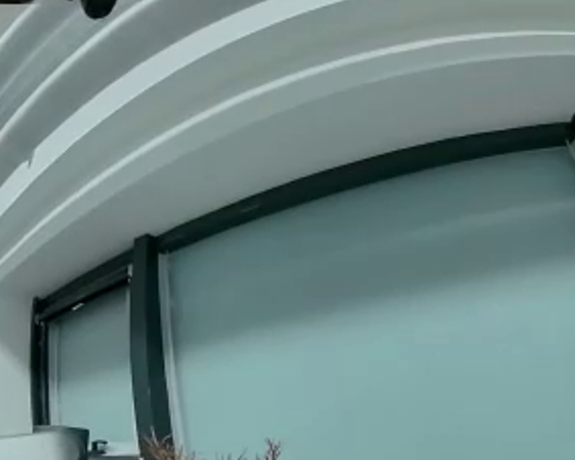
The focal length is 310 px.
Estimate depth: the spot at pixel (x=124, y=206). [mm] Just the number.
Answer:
1076
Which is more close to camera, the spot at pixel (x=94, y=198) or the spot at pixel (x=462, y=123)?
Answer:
spot at pixel (x=462, y=123)
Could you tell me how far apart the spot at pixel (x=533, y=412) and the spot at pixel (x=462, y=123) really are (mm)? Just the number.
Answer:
866
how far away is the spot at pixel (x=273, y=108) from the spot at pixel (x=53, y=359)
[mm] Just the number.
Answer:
1607
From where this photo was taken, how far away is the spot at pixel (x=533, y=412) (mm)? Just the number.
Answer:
539
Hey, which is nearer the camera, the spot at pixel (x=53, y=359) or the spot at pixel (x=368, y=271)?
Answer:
spot at pixel (x=368, y=271)
